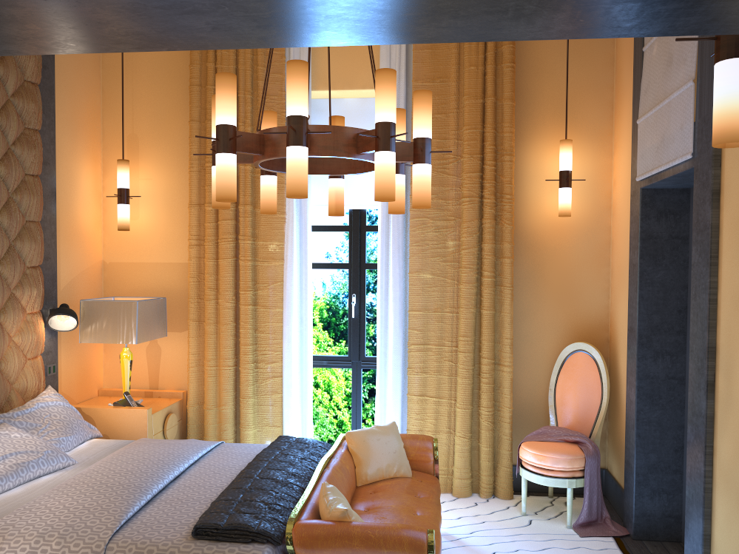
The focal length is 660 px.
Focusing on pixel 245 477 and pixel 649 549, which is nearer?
pixel 245 477

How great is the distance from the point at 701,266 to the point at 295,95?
6.48 ft

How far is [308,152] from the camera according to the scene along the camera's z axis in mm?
2787

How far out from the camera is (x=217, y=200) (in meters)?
2.77

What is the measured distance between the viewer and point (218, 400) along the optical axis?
194 inches

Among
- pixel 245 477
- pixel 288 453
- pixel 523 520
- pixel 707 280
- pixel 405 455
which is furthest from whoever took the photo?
pixel 523 520

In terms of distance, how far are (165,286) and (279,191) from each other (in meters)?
1.20

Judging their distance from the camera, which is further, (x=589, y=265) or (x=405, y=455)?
(x=589, y=265)

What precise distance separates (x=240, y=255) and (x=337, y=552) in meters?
2.70

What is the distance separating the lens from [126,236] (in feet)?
17.0

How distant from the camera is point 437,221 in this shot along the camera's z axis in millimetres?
4759

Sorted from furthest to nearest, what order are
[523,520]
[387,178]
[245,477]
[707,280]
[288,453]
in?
[523,520] → [288,453] → [245,477] → [707,280] → [387,178]

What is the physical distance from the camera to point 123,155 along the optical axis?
4975 mm

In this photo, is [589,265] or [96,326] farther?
[589,265]

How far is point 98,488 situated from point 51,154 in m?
2.42

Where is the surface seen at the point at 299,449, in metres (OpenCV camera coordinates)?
(-0.41, 1.01, 3.83)

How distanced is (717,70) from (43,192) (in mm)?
4082

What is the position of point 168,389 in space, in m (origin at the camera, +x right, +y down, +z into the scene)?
(-1.59, 0.89, 5.18)

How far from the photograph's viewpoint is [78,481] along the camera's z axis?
128 inches

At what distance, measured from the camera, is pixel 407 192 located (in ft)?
16.0

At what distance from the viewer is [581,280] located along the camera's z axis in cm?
480

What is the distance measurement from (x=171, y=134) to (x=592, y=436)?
384 cm

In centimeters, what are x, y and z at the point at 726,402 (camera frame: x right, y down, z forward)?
(154, 54, 281)
